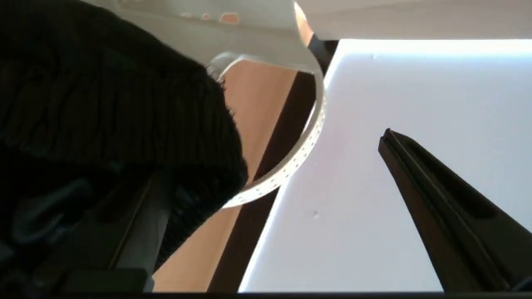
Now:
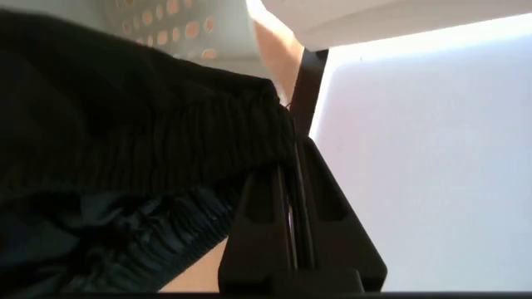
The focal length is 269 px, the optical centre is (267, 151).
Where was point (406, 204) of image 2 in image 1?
[395, 217]
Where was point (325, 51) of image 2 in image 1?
[334, 41]
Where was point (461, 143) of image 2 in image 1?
[464, 164]
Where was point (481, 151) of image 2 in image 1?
[483, 176]
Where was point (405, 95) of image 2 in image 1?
[413, 103]
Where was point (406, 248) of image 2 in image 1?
[387, 261]
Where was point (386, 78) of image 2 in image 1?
[396, 82]
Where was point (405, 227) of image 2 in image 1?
[390, 239]
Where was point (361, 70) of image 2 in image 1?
[370, 68]
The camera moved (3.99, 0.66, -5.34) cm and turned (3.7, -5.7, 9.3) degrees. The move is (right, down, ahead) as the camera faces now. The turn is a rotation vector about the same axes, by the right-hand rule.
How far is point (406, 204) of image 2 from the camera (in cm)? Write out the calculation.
In image 1: (395, 217)
Lens distortion: small
Corrected for the turn = (395, 217) rotated by (-3.7, 5.7, -9.3) degrees = (443, 214)
Shift in x = 443 - 406 = 37 px
Pixels from centre = 443 - 267 = 176 px
Depth = (focal length · move right - pixels from centre · move ahead) / shift = (269 · 3.99 - 176 · (-5.34)) / 37 = (1073.31 - (-939.84)) / 37 = 2013.15 / 37 = 54.4 cm
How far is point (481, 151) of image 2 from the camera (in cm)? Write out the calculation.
In image 1: (483, 176)
Lens distortion: small
Corrected for the turn = (483, 176) rotated by (-3.7, 5.7, -9.3) degrees = (535, 156)
Shift in x = 535 - 481 = 54 px
Pixels from centre = 535 - 267 = 268 px
Depth = (focal length · move right - pixels from centre · move ahead) / shift = (269 · 3.99 - 268 · (-5.34)) / 54 = (1073.31 - (-1431.12)) / 54 = 2504.43 / 54 = 46.4 cm
